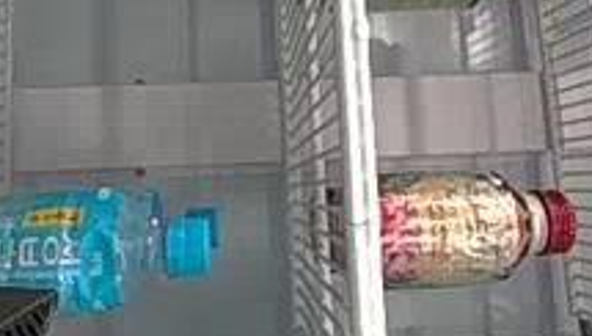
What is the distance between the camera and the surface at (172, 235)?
I'd say 32.0 cm.
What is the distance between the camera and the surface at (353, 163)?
I'd say 26.6 cm.
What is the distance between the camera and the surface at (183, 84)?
I'd say 61.1 cm.
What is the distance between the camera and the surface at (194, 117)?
I'd say 61.1 cm.
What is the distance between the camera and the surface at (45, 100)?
I'd say 59.0 cm.
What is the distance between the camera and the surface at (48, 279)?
I'd say 29.5 cm.
